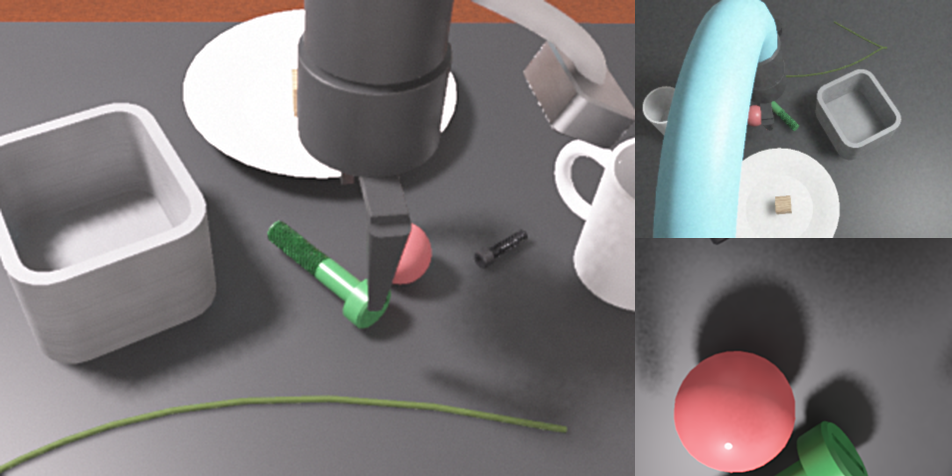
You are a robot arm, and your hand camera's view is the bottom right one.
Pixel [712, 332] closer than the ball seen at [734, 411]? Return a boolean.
False
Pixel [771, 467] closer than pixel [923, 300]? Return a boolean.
False
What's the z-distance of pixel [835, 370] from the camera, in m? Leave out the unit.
0.155
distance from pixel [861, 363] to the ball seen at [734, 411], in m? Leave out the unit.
0.057
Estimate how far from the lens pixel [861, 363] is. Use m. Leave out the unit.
0.154
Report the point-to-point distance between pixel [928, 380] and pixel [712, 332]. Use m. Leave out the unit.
0.083
